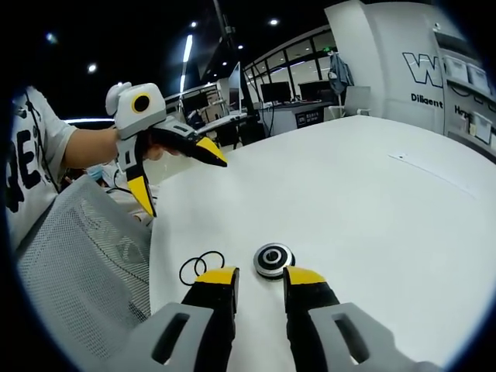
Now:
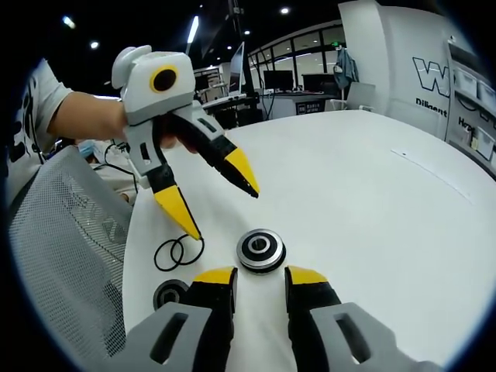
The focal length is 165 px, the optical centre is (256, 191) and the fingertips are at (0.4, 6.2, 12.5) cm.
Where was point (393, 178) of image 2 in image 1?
[390, 183]
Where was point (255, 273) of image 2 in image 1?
[269, 280]
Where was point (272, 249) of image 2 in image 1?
[283, 260]
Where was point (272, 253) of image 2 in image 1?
[283, 262]
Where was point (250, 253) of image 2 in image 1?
[265, 264]
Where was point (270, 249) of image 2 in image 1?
[281, 259]
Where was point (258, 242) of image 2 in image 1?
[271, 254]
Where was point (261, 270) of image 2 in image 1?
[274, 277]
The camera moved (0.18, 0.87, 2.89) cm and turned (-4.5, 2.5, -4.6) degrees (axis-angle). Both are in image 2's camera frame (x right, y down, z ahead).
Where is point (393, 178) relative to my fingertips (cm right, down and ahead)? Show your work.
In image 1: (390, 183)
Lens distortion: too large to triangulate
Depth ≈ 21.2 cm
Right of the camera ≈ 23.9 cm
Down from the camera ≈ -2.2 cm
From the fingertips = (right, down, depth) - fingertips = (23.9, -2.2, 21.2) - (0.4, 6.2, 12.5) = (23.5, -8.4, 8.7) cm
Between the fingers? no
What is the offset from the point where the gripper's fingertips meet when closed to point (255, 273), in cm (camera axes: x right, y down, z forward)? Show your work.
In image 1: (269, 280)
Lens distortion: too large to triangulate
Depth ≈ 13.4 cm
Right of the camera ≈ -0.1 cm
Down from the camera ≈ 7.4 cm
From the fingertips = (right, down, depth) - fingertips = (-0.1, 7.4, 13.4) - (0.4, 6.2, 12.5) = (-0.5, 1.2, 0.9) cm
Between the fingers? maybe
